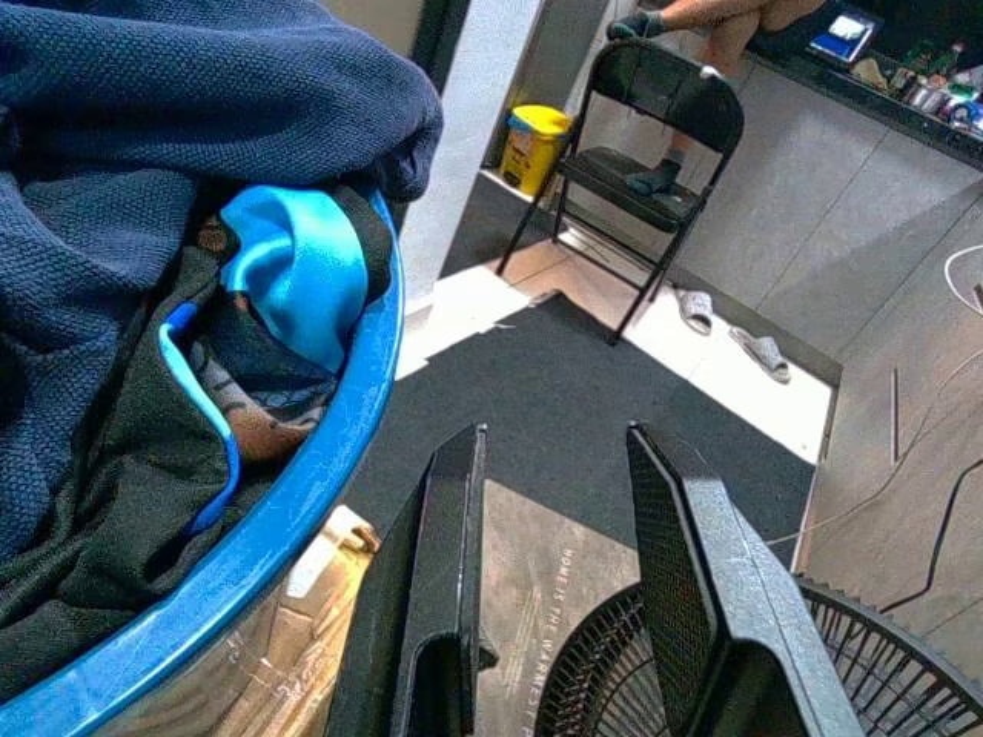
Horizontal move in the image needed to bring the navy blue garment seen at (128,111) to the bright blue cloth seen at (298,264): right.
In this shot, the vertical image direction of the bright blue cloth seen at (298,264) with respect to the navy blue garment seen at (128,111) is down.
